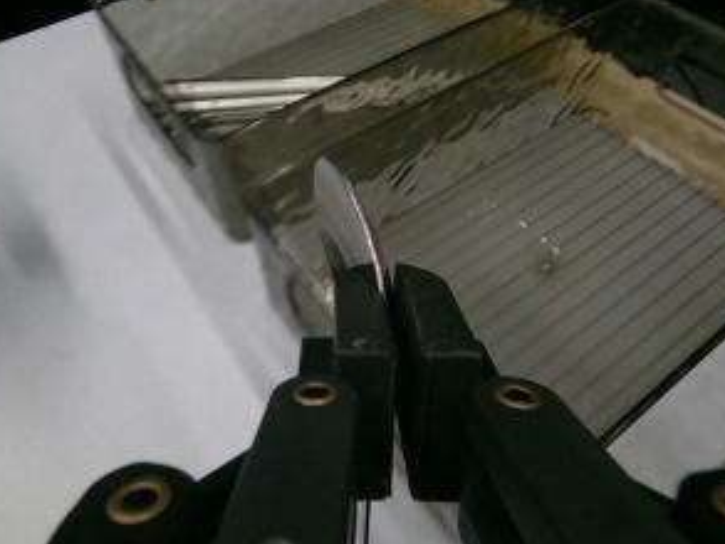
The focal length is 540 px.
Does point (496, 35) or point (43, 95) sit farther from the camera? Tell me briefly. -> In this photo, of point (496, 35) and point (43, 95), the more distant one is point (43, 95).
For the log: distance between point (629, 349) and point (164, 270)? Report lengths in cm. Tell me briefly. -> The distance of point (629, 349) from point (164, 270) is about 23.7 cm.
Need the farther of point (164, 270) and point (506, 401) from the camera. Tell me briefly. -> Of point (164, 270) and point (506, 401), the one farther from the camera is point (164, 270).
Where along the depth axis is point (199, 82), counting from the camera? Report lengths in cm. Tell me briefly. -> From the lens, point (199, 82) is about 35.8 cm away.
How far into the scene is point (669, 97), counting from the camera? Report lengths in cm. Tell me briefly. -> Point (669, 97) has a depth from the camera of 32.2 cm.
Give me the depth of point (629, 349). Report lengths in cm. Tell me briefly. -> The range from the camera to point (629, 349) is 26.1 cm.
